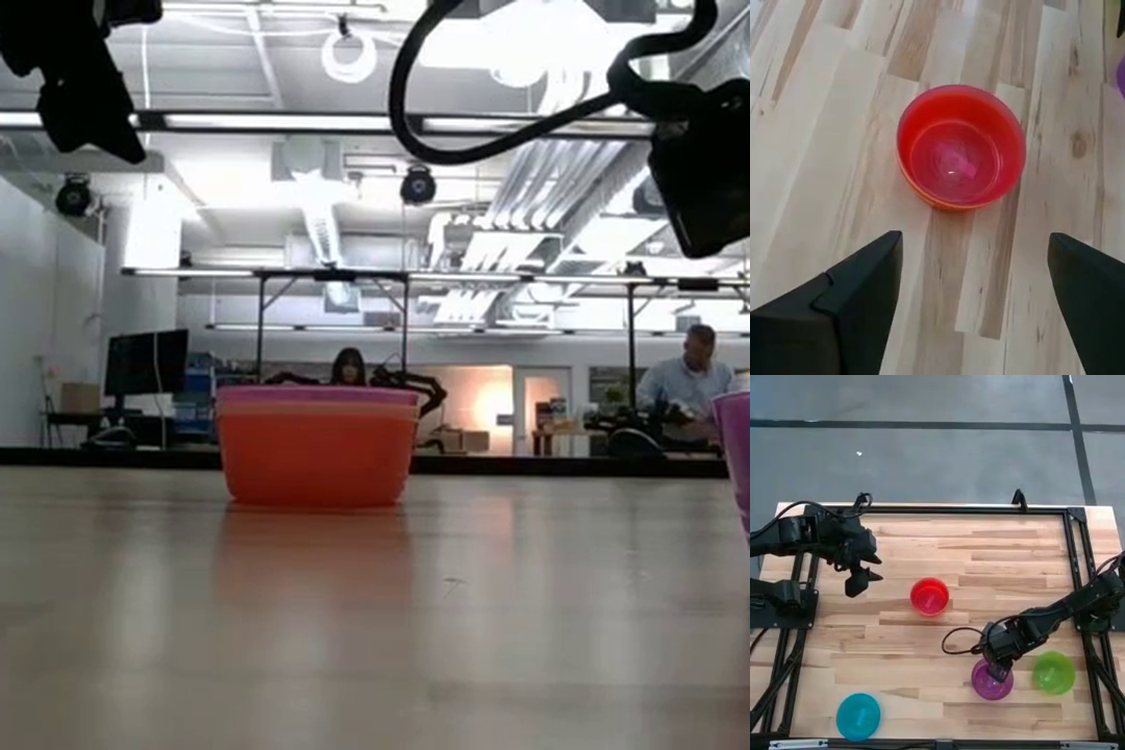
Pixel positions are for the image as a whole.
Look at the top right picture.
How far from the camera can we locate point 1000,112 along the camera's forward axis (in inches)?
13.05

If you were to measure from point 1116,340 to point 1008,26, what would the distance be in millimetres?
434

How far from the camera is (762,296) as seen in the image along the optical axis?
0.29 metres

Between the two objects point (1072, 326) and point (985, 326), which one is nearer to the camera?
point (1072, 326)

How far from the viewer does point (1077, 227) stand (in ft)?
1.16

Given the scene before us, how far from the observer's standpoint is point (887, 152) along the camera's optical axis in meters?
0.35

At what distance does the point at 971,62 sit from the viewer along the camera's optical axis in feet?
1.31

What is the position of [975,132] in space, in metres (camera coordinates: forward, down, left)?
(0.355, -0.058, -0.040)

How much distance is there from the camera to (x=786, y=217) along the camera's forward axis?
314mm

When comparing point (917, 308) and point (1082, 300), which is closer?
point (1082, 300)

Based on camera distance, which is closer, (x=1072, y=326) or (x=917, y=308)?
(x=1072, y=326)

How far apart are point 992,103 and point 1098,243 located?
0.19 meters

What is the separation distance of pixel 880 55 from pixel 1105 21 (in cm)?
31.8

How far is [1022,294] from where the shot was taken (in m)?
0.32

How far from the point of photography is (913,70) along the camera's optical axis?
15.16 inches

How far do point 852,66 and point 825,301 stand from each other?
355 mm

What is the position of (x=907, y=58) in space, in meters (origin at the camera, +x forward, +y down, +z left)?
(0.389, -0.147, 0.034)
